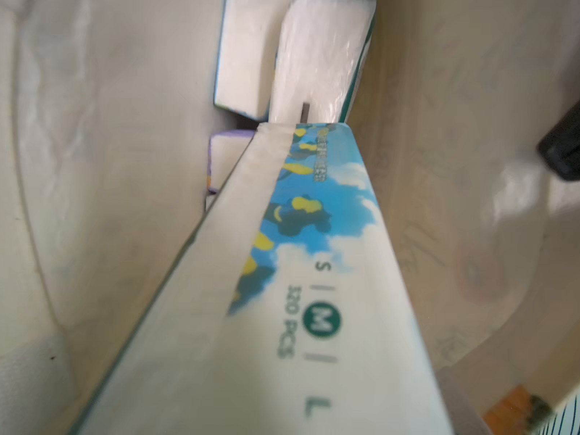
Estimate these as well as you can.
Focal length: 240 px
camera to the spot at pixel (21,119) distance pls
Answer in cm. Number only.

8.9

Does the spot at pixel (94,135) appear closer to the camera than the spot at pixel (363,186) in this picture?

nope

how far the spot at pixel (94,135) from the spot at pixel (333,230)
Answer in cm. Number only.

12.5

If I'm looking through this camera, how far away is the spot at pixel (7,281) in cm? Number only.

10.3

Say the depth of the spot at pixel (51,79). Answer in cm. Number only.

9.2

